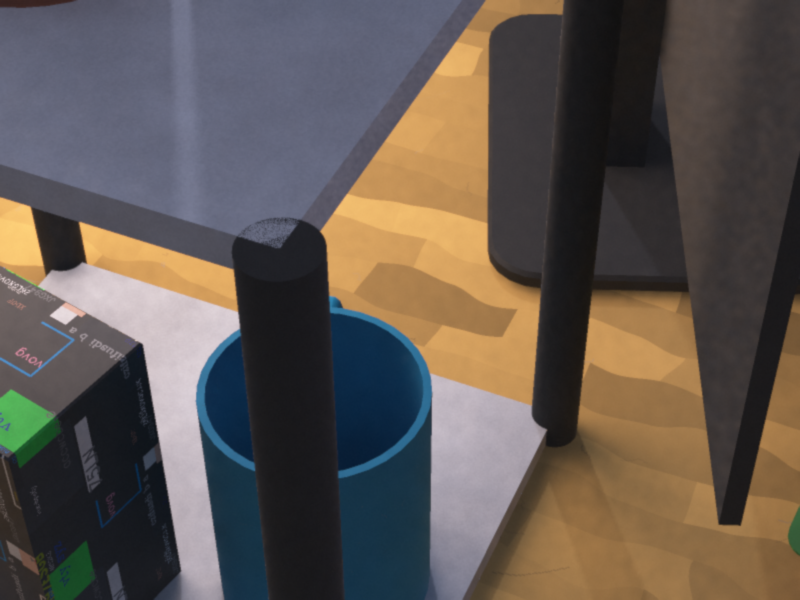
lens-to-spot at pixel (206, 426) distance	54 cm
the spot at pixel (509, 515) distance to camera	66 cm
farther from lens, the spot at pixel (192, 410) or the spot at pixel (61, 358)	the spot at pixel (192, 410)
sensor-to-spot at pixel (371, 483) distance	54 cm
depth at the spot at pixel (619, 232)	78 cm
